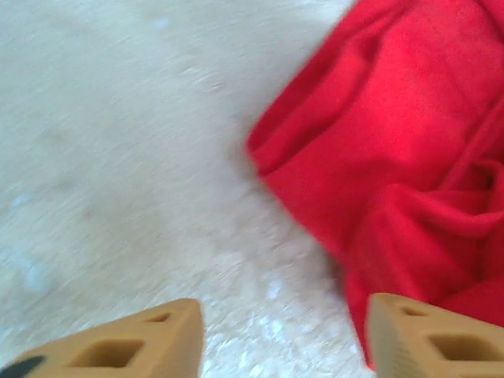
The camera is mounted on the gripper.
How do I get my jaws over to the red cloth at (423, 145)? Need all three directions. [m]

Right: 0.052 m, up: 0.023 m and forward: 0.058 m

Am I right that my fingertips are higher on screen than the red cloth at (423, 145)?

No

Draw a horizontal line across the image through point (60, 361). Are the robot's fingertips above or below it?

Above

